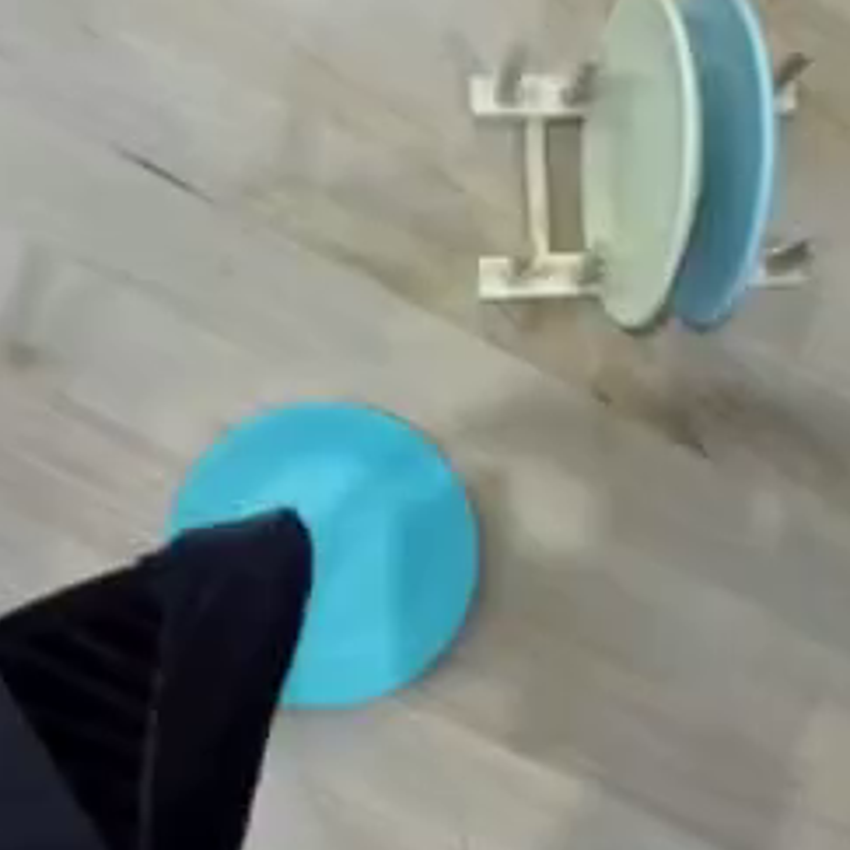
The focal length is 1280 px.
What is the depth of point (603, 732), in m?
0.503
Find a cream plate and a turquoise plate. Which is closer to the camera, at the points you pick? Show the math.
Cream plate: pixel (645, 152), depth ≈ 43.7 cm
Turquoise plate: pixel (337, 543), depth ≈ 48.4 cm
Depths: 43.7 < 48.4
Answer: cream plate
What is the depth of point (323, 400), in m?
0.487
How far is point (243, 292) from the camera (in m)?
0.483
